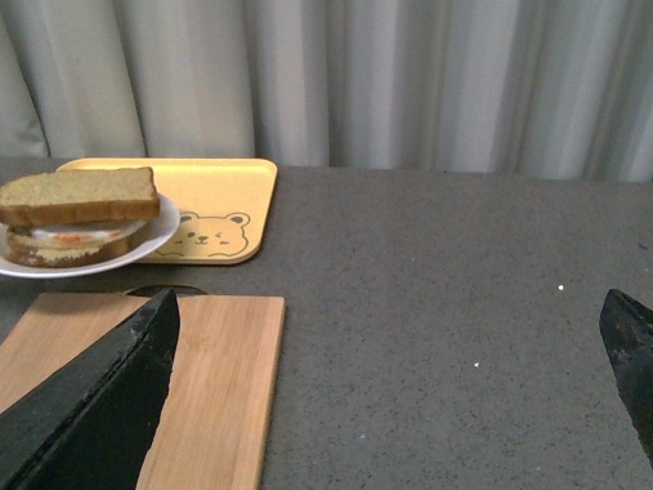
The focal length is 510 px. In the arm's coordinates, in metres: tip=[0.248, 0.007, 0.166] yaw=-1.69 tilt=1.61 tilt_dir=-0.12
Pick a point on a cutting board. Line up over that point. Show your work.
Cutting board: at (209, 445)
Spot straight below the gripper: below the image
Error right in the image ≈ -0.104 m
Error up in the image ≈ 0.151 m
Image right, in the arm's axes = (cos(yaw), sin(yaw)) = (cos(-1.69), sin(-1.69)) = (-0.119, -0.993)
Image up, in the arm's axes = (-sin(yaw), cos(yaw)) = (0.993, -0.119)
Move = error right × image right + error up × image up = -0.104 × (-0.119, -0.993) + 0.151 × (0.993, -0.119) = (0.162, 0.085) m
Target = tip + move = (0.248, 0.007) + (0.162, 0.085) = (0.410, 0.092) m
Length of the move = √(0.162² + 0.085²) = 0.183 m
Lined up already (within 0.02 m)? 0.183 ≥ 0.02, so no
